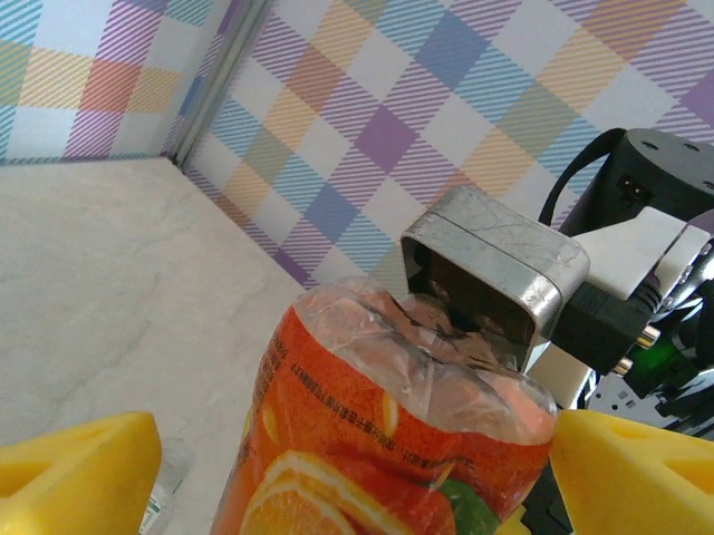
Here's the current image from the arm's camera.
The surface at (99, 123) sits 71.6 cm from the camera.
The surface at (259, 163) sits 88.4 cm from the camera.
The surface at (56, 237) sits 56.6 cm from the camera.
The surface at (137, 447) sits 8.5 cm from the camera.
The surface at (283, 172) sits 86.9 cm from the camera.
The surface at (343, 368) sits 8.1 cm from the camera.
